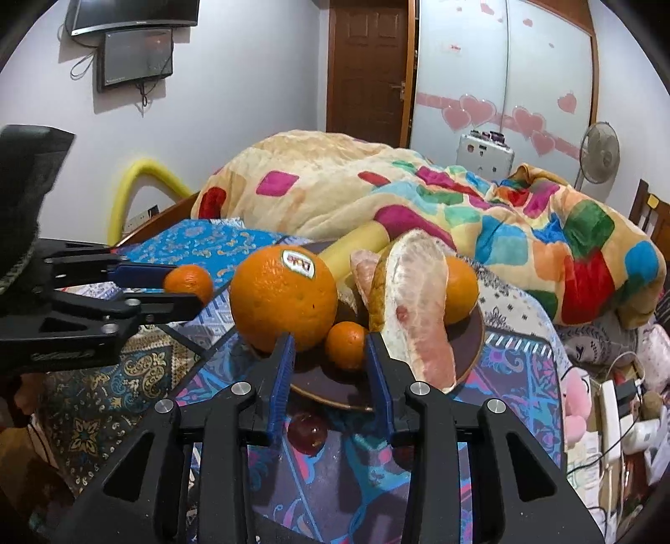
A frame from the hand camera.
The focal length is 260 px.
| point-to-point distance the smaller orange at column 347, row 345–the surface at column 469, row 357 | 0.09 m |
| how much farther the surface at column 342, row 111 is than the smaller orange at column 347, row 345 | 2.14 m |
| sensor-to-surface at column 341, row 355 distance | 0.15 m |
| measured distance the surface at column 341, row 355 to the big stickered orange at column 284, row 298 | 0.05 m |
